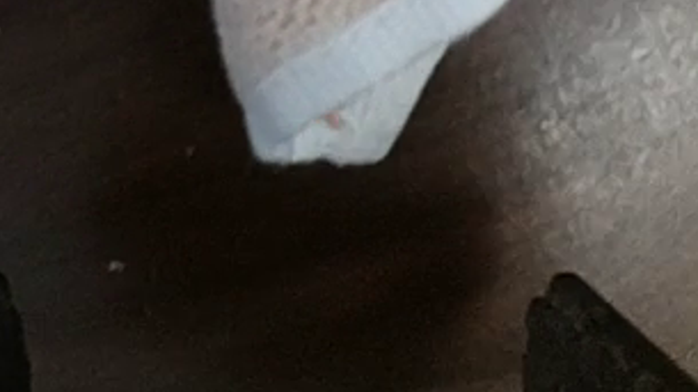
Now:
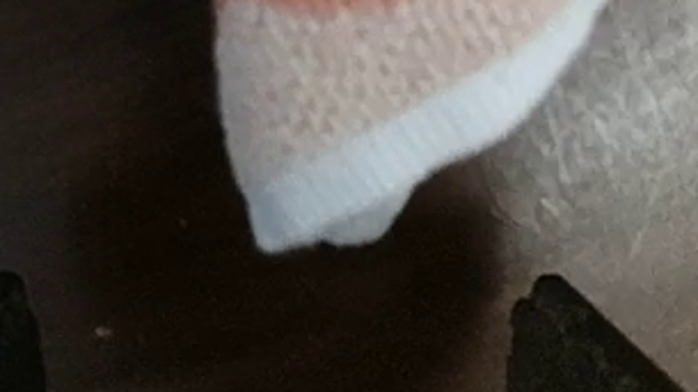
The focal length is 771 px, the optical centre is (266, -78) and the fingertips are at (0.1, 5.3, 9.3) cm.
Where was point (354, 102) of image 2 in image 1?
out of view
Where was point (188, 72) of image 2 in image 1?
[192, 2]
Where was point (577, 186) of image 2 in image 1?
[576, 108]
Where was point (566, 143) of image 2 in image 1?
[563, 65]
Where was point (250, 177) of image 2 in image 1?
[243, 78]
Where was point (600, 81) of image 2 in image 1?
[594, 2]
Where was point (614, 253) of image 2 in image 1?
[615, 177]
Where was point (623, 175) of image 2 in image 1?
[622, 96]
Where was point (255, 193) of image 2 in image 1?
[248, 97]
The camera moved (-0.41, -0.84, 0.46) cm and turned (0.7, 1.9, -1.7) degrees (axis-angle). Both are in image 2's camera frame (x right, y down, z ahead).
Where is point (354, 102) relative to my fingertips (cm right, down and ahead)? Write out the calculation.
Same point in image 1: out of view, so can't triangulate
Depth ≈ 6.8 cm
Right of the camera = (x - centre x) · depth / focal length = (354 - 266) · 6.8 / 771 = 0.8 cm
Down from the camera = (y - centre y) · depth / focal length = (102 - (-78)) · 6.8 / 771 = 1.6 cm
Offset = (right, down, depth) - fingertips = (0.8, 1.6, 6.8) - (0.1, 5.3, 9.3) = (0.7, -3.7, -2.5) cm
Would the fingertips close on that exact spot? no
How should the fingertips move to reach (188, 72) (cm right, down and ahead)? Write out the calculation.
Same point in image 1: (192, 2)
Lens distortion: small
Corrected for the turn = (192, 2) rotated by (-0.7, -1.9, 1.7) degrees = (163, 9)
Parallax in y = 9 - 72 = -63 px
Pixels from centre = 9 - (-78) = 87 px
Depth = (focal length · move down - pixels from centre · move ahead) / parallax = (771 · (-0.84) - 87 · 0.46) / (-63) = (-647.64 - 40.02) / (-63) = -687.66 / (-63) = 10.9 cm
Right of the camera = (x - centre x) · depth / focal length = (188 - 266) · 10.9 / 771 = -1.1 cm
Down from the camera = (y - centre y) · depth / focal length = (72 - (-78)) · 10.9 / 771 = 2.1 cm
Offset = (right, down, depth) - fingertips = (-1.1, 2.1, 10.9) - (0.1, 5.3, 9.3) = (-1.2, -3.2, 1.6) cm
Would the fingertips close on that exact spot? no
